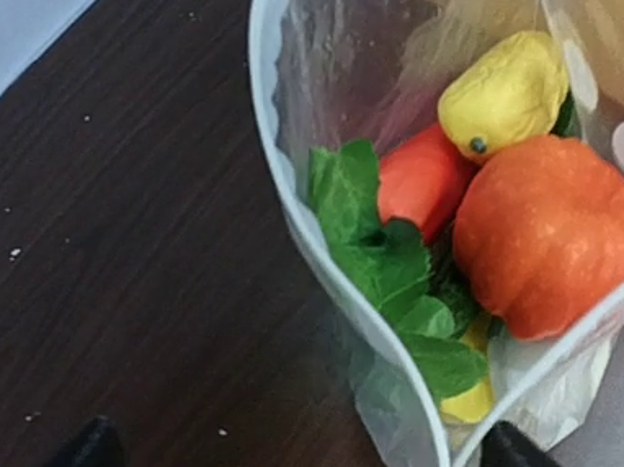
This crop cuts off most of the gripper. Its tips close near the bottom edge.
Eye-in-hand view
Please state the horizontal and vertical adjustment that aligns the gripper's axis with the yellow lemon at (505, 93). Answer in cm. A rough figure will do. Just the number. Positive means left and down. (-8, -3)
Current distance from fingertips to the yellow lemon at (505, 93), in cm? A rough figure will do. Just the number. 17
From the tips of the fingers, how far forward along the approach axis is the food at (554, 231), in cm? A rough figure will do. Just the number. 8
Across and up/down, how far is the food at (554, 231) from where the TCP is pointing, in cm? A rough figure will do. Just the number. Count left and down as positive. (-8, +0)
